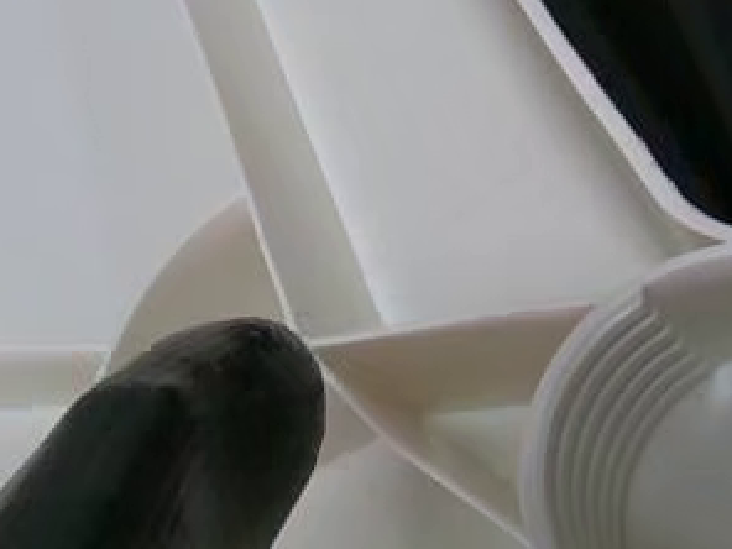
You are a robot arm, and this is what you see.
Query: How far are the point at (438, 443) and the point at (315, 241) from each other (centimetres)? Format: JSON
Result: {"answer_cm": 5.0}
Query: How far apart, point to point, are the point at (683, 11) and the point at (446, 480) (centimetres)? Format: JSON
Result: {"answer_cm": 10.7}
Query: Depth reading at the point at (438, 443) (centimetres)? Format: JSON
Result: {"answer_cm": 13.9}
Query: How far would I have to move to get from the point at (357, 48) to the point at (438, 112) in a straight line (centimetres)? Format: JSON
Result: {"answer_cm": 2.7}
Query: please estimate depth for the point at (357, 48)
(in centimetres) Format: JSON
Result: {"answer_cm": 20.0}
Query: Can you tell me which is farther away, the point at (446, 480) or the point at (468, 3)? Format: JSON
Result: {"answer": "point at (468, 3)"}
Query: Say the depth of the point at (438, 112). (in centimetres) Format: JSON
Result: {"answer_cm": 18.3}
Query: depth from camera for the point at (315, 241)
(in centimetres) Format: JSON
Result: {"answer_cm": 17.5}
